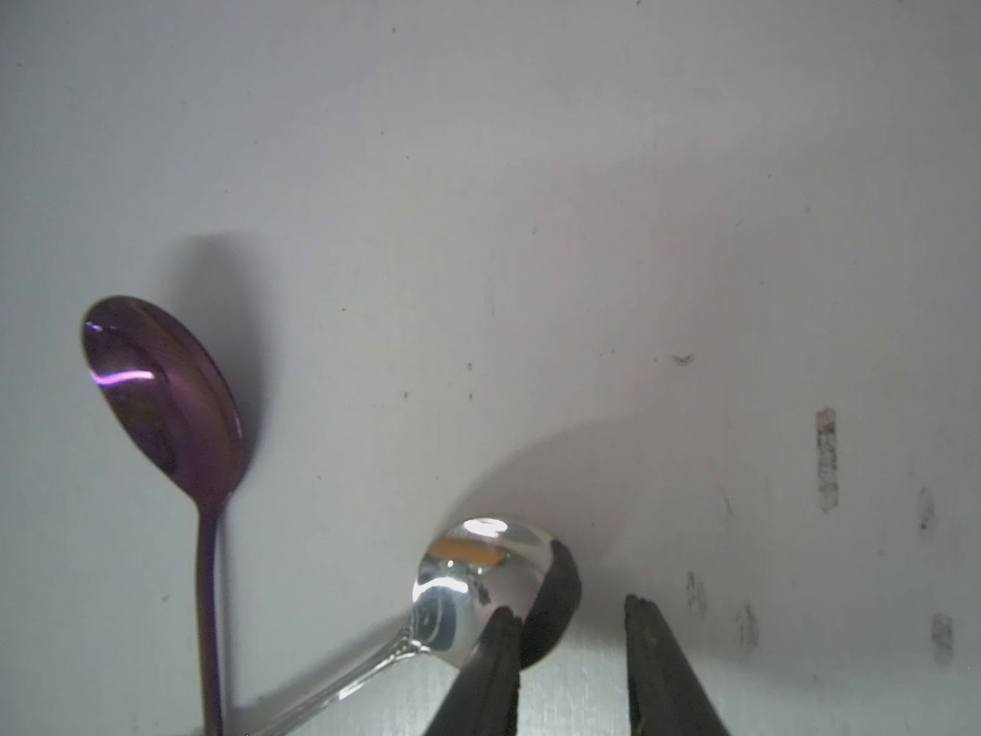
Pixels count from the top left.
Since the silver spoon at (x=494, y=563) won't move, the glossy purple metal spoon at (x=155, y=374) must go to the right in the image to meet it.
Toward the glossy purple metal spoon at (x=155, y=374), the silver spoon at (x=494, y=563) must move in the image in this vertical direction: up.
